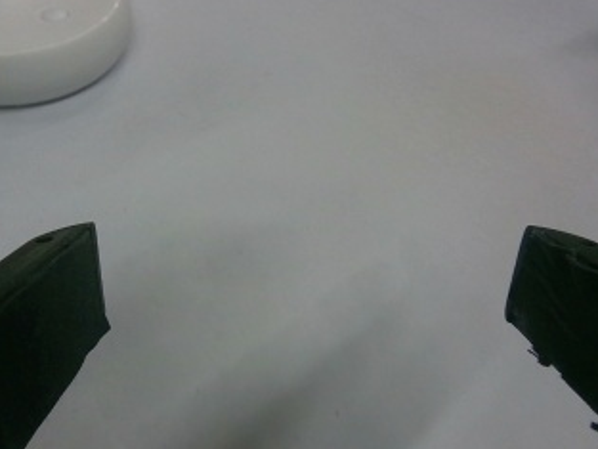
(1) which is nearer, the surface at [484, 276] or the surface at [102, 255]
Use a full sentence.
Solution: In the depth comparison of the surface at [484, 276] and the surface at [102, 255], the closer one is the surface at [102, 255].
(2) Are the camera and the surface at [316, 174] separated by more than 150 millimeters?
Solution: Yes
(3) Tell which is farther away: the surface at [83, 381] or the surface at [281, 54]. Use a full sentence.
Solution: Of the surface at [83, 381] and the surface at [281, 54], the one sitting further away is the surface at [281, 54].
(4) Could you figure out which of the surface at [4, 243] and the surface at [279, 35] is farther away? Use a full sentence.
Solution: Ranking the surface at [4, 243] and the surface at [279, 35] by depth, the farther comes out as the surface at [279, 35].
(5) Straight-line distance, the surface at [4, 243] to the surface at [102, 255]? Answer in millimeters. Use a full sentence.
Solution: The segment joining the surface at [4, 243] and the surface at [102, 255] has a length of 35 millimeters.
